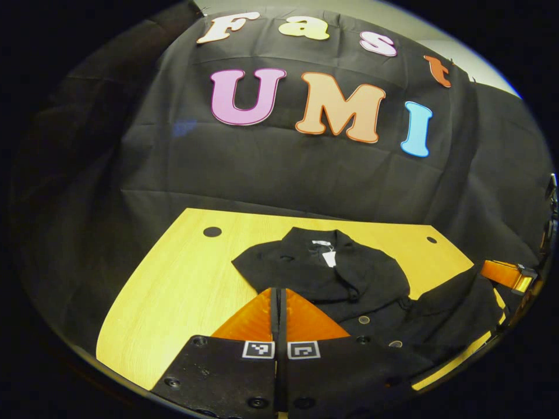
Query: Depth estimate for the yellow wooden table near (170, 279), please.
A. 0.154 m
B. 0.297 m
Result: B
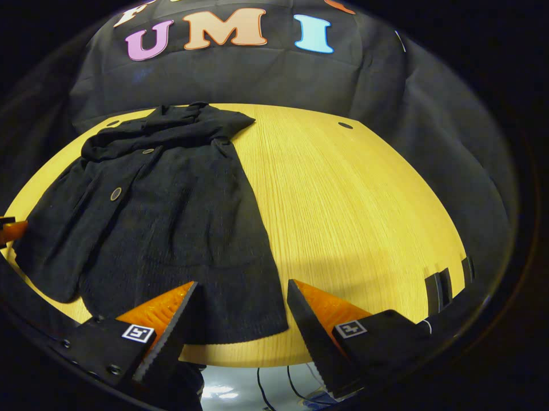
Query: Depth estimate for the surface at (305, 323), please.
A. 0.101 m
B. 0.158 m
C. 0.064 m
Result: A
